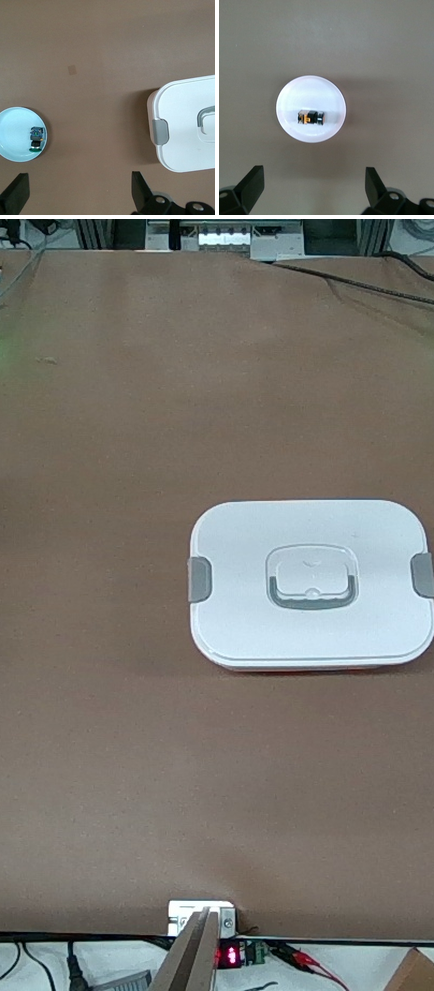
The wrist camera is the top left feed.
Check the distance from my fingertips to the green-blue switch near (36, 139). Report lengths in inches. About 16.7 in
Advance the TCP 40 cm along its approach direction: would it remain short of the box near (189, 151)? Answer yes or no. No
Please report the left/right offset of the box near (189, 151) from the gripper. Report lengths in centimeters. 25.7 cm right
